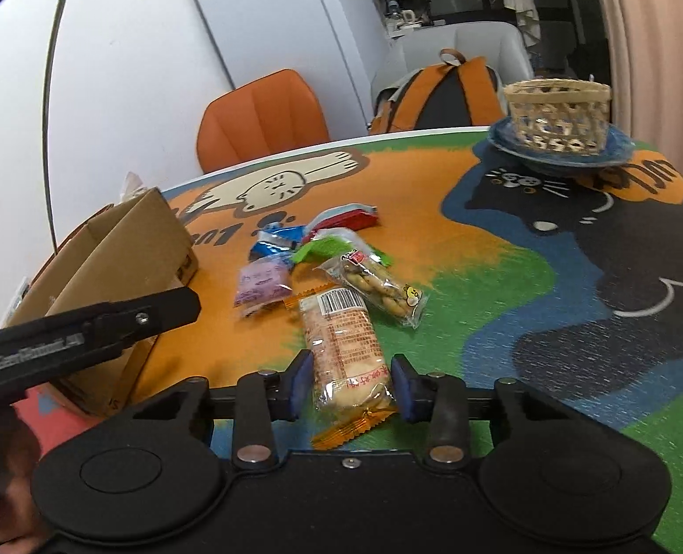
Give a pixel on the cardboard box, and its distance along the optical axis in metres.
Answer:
(135, 237), 0.242 metres

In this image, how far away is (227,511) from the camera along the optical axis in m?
0.041

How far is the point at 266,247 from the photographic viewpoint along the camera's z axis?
10.49 inches

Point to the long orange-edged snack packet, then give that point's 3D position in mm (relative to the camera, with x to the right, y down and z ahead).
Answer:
(342, 342), at (0, 29, 144)

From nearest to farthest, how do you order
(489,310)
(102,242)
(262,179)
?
(489,310)
(102,242)
(262,179)

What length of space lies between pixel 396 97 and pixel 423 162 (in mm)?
515

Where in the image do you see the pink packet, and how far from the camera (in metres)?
(260,283), 0.230 metres

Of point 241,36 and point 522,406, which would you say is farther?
point 241,36

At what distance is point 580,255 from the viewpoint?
0.588 feet

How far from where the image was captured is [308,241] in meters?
0.269

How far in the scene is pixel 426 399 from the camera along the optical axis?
3.60 inches

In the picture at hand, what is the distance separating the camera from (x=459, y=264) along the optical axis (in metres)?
0.214

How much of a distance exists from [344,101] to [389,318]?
1.055 m

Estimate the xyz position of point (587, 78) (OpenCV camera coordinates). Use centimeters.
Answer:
(113.9, -93.6, 99.1)

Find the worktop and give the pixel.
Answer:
(496,272)

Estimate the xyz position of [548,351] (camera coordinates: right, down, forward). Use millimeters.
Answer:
(107, 39, 143)

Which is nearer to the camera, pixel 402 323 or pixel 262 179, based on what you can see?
pixel 402 323

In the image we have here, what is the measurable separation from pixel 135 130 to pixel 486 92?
3.279 ft

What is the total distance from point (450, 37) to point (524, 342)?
88.0cm

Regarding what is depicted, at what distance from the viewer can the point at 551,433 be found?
0.054 m

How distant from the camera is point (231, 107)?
103.7 centimetres
